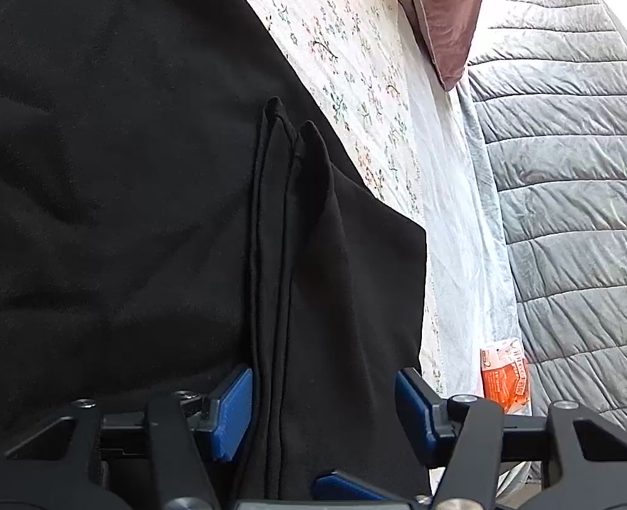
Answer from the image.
- Say whether pixel (581, 255) sits closer to the lens than pixel (296, 41) does. True or false?
- false
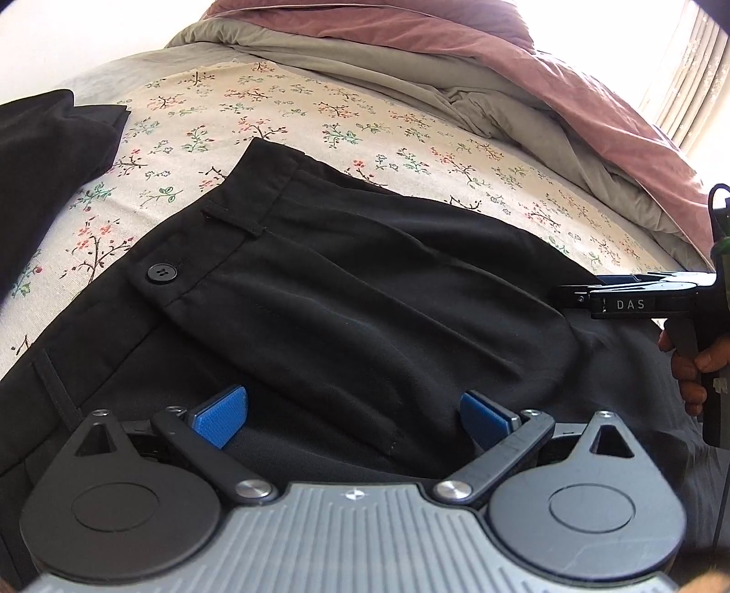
- Say whether pixel (402, 88) sits closer to the lens than pixel (147, 158) does. True or false?
- false
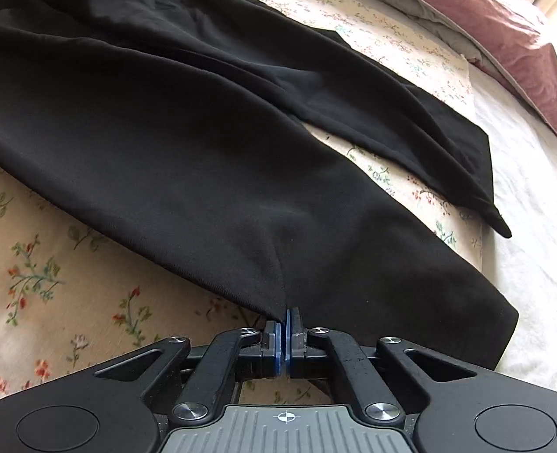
- Say whether pixel (52, 20) sits closer to the lens than pixel (67, 275) does. True or false?
- false
